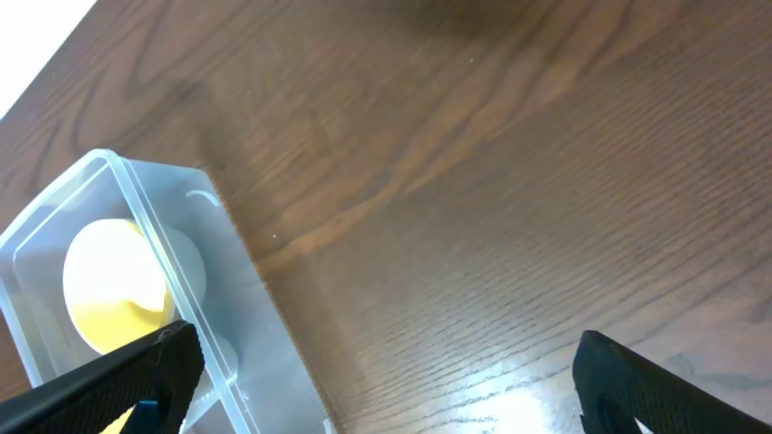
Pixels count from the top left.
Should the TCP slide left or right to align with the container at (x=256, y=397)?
left
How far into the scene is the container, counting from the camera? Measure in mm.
The depth is 363 mm.
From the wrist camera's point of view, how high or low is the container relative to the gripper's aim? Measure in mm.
The container is 234 mm down.
